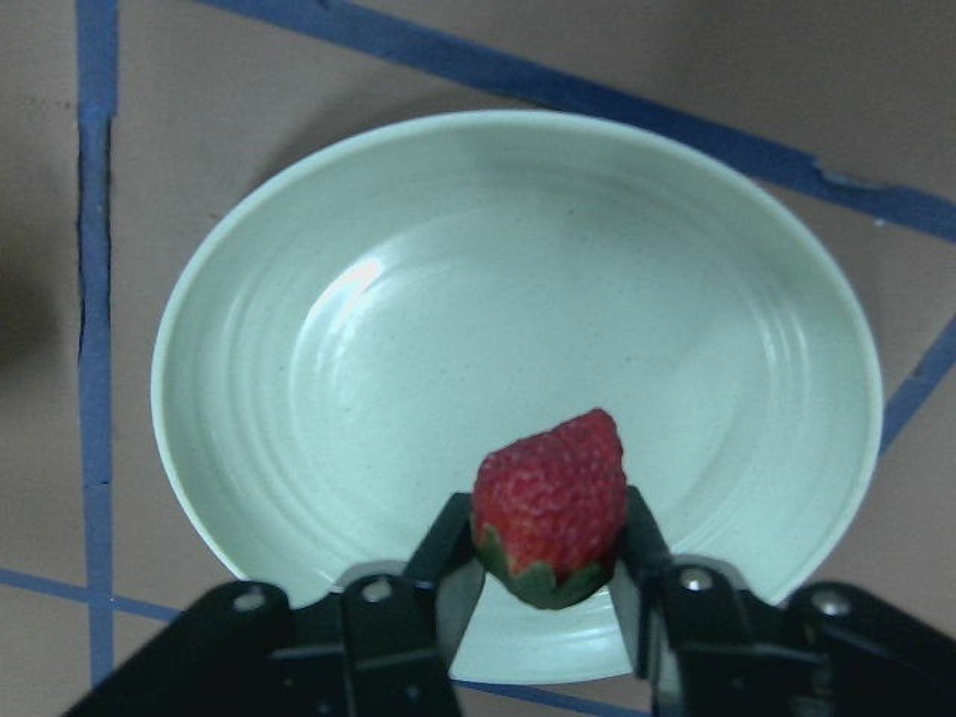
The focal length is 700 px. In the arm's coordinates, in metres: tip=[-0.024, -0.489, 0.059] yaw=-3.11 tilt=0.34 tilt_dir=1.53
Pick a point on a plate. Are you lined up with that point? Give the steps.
Plate: at (445, 284)
Spot straight below the gripper: (537, 393)
Gap right in the image ≈ -0.025 m
Gap up in the image ≈ 0.036 m
Image right, in the arm's axes = (cos(yaw), sin(yaw)) = (cos(-3.11), sin(-3.11)) = (-1.000, -0.032)
Image up, in the arm's axes = (-sin(yaw), cos(yaw)) = (0.032, -1.000)
Move = gap right · image right + gap up · image up = -0.025 · (-1.000, -0.032) + 0.036 · (0.032, -1.000) = (0.026, -0.035) m
New position = tip + move = (-0.024, -0.489) + (0.026, -0.035) = (0.002, -0.524) m
Distance to move = √(0.026² + (-0.035)²) = 0.044 m
Lined up (within 0.02 m)? 0.044 ≥ 0.02, so no
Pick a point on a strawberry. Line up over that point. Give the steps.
Strawberry: at (548, 496)
Spot straight below the gripper: (537, 393)
Gap right in the image ≈ 0.000 m
Gap up in the image ≈ 0.026 m (measured in the arm's xy plane; from this camera angle, the point appears below the landing spot)
Image right, in the arm's axes = (cos(yaw), sin(yaw)) = (cos(-3.11), sin(-3.11)) = (-1.000, -0.032)
Image up, in the arm's axes = (-sin(yaw), cos(yaw)) = (0.032, -1.000)
Move = gap right · image right + gap up · image up = 0.000 · (-1.000, -0.032) + 0.026 · (0.032, -1.000) = (0.001, -0.026) m
New position = tip + move = (-0.024, -0.489) + (0.001, -0.026) = (-0.023, -0.515) m
Distance to move = √(0.001² + (-0.026)²) = 0.026 m
Lined up before moving (within 0.02 m)? 0.026 ≥ 0.02, so no
